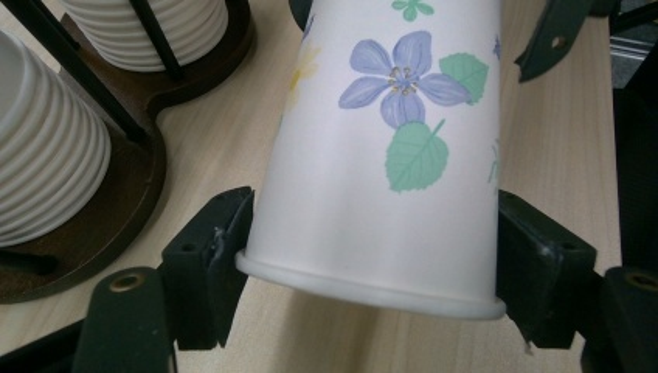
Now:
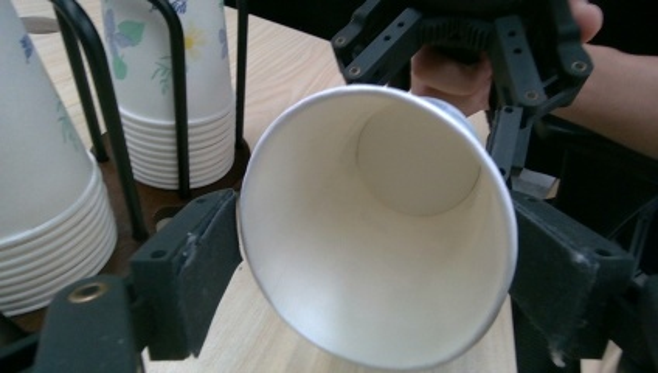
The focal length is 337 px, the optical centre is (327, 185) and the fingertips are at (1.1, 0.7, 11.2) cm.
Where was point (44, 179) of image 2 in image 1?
out of view
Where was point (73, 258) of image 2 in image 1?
[55, 177]
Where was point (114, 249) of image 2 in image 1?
[109, 156]
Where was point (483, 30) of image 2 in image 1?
out of view
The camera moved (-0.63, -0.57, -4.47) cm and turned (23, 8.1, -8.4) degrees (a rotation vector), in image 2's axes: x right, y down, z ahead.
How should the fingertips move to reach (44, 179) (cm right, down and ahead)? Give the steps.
Same point in image 1: out of view, so can't triangulate
Depth by eye ~ 12.2 cm
Right of the camera ~ -10.4 cm
Down from the camera ~ -0.2 cm
From the fingertips = (right, down, depth) - fingertips = (-10.4, -0.2, 12.2) - (1.1, 0.7, 11.2) = (-11.5, -0.9, 1.0) cm
Between the fingers? no
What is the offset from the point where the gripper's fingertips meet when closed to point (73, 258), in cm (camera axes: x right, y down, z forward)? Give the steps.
Same point in image 1: (55, 177)
Lens distortion: small
With the camera's turn undone = (55, 177) rotated by (-23, -8.1, 8.4) degrees = (-59, 274)
Shift in x = -59 - 73 = -132 px
Pixels from centre = -59 - 327 = -386 px
Depth = (focal length * move right - pixels from centre * move ahead) / shift = (337 * (-0.63) - (-386) * (-4.47)) / (-132) = (-212.31 - 1725.42) / (-132) = -1937.73 / (-132) = 14.7 cm
Right of the camera = (x - centre x) * depth / focal length = (73 - 327) * 14.7 / 337 = -11.1 cm
Down from the camera = (y - centre y) * depth / focal length = (258 - 185) * 14.7 / 337 = 3.2 cm
From the fingertips = (right, down, depth) - fingertips = (-11.1, 3.2, 14.7) - (1.1, 0.7, 11.2) = (-12.2, 2.5, 3.5) cm
Between the fingers? no
